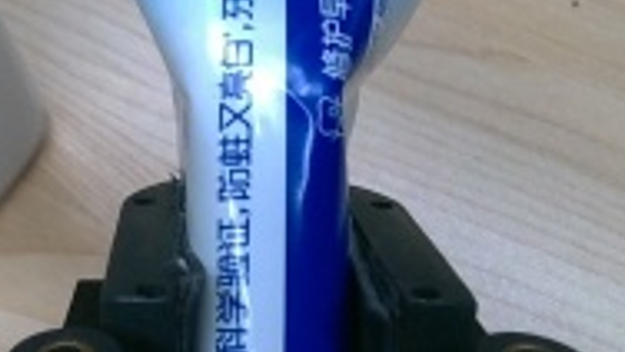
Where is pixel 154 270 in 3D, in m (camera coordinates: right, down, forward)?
(-0.018, 0.011, 0.080)

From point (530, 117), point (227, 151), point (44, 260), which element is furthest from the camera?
point (530, 117)

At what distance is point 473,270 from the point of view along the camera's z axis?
0.182 metres

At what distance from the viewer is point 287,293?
3.23 inches

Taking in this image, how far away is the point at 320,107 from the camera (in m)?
0.084

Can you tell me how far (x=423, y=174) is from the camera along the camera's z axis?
0.191m

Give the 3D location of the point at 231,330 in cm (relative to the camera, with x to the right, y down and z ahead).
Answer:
(-0.9, 1.8, 8.1)

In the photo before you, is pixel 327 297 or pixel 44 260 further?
pixel 44 260

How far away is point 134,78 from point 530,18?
0.109m

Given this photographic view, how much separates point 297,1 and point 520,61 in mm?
134

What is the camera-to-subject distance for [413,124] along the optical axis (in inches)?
7.72

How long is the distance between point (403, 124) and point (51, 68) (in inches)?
3.84

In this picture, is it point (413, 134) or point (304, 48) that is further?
point (413, 134)

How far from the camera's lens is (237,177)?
0.267ft

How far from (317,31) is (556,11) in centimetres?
14.5

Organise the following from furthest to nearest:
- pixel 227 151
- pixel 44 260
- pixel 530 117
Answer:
pixel 530 117
pixel 44 260
pixel 227 151

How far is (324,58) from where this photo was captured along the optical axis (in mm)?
84

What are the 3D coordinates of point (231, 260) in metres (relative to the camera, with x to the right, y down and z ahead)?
(-0.009, 0.010, 0.081)

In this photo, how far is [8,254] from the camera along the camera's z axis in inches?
6.91

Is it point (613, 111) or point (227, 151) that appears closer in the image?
point (227, 151)

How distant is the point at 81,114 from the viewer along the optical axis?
192 mm

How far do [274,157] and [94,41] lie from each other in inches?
5.36
